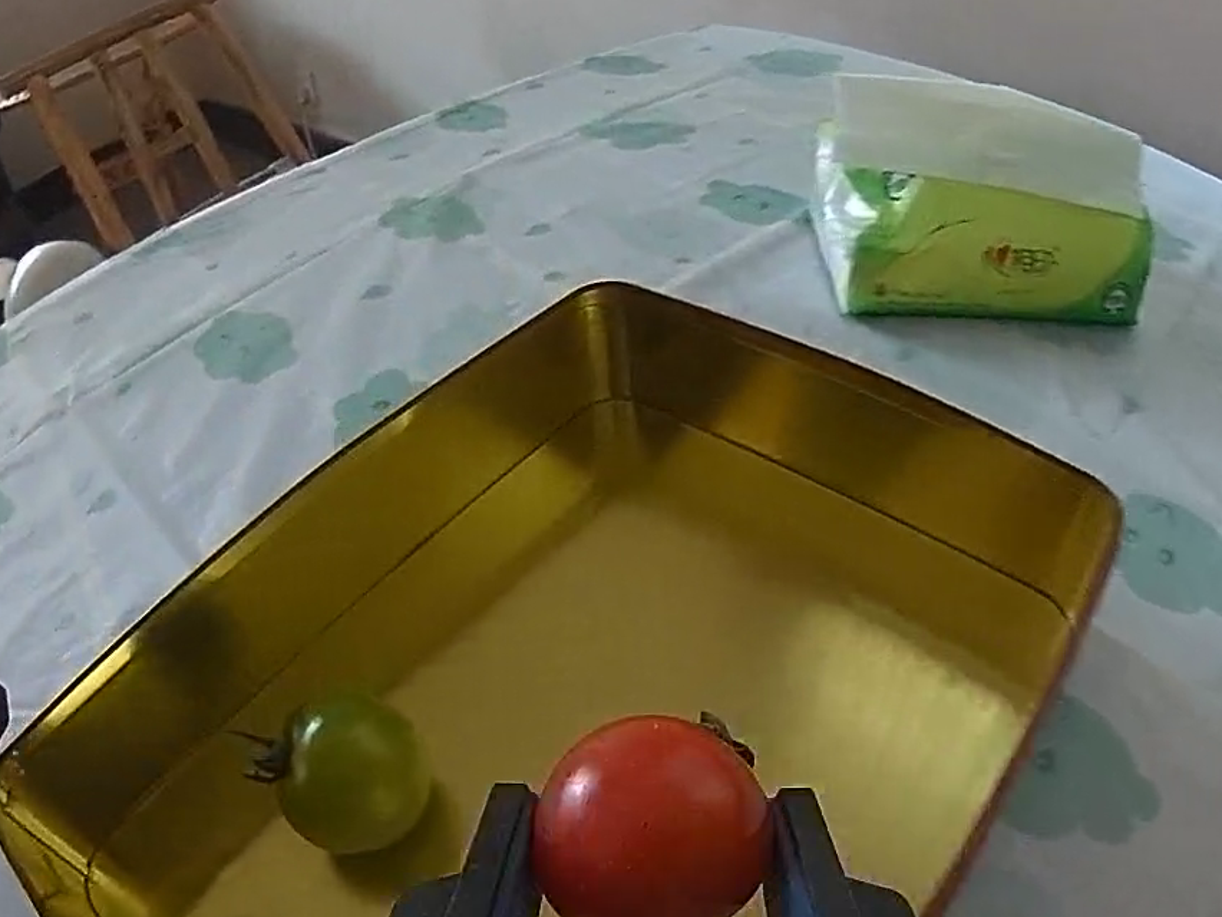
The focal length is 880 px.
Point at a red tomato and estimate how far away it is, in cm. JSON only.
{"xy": [647, 824], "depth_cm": 10.3}
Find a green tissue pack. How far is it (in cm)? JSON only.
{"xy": [958, 195], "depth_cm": 29.8}
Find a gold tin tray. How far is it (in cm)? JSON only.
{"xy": [647, 507], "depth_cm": 27.0}
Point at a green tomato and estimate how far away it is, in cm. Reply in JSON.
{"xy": [353, 791], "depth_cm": 18.1}
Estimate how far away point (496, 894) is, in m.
0.094
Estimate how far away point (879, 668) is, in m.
0.228
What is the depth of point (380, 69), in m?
1.498
